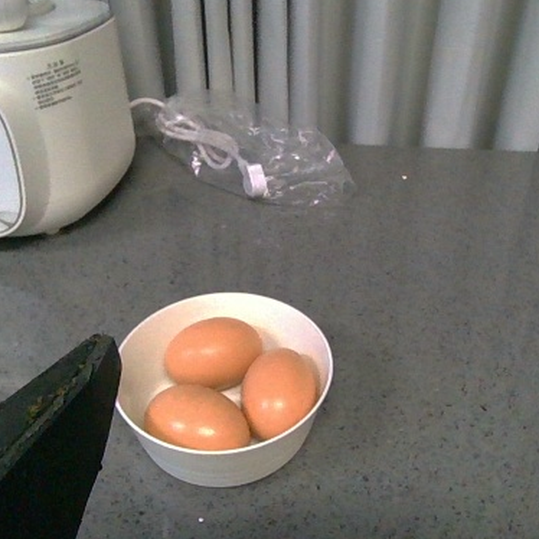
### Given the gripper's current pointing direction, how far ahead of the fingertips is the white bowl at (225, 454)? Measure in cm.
10.1

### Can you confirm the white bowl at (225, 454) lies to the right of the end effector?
No.

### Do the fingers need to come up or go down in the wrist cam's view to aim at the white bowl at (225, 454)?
down

